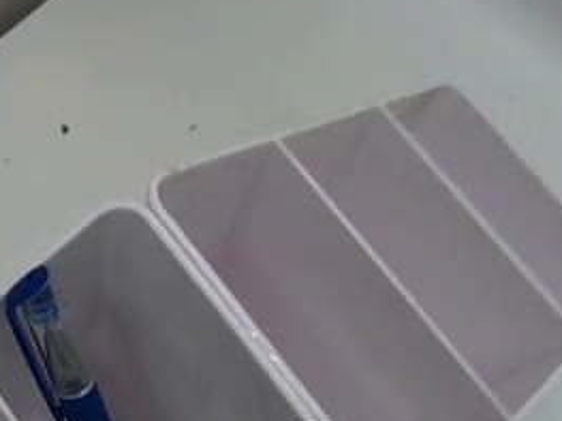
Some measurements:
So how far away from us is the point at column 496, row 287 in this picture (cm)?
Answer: about 26.2 cm
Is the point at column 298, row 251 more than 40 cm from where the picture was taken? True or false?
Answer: false
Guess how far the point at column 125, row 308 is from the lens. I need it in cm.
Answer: about 19.6 cm
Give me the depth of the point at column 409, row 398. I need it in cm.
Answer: about 22.7 cm
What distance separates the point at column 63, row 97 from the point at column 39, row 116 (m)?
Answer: about 0.014 m
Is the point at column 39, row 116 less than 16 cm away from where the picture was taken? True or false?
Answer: false
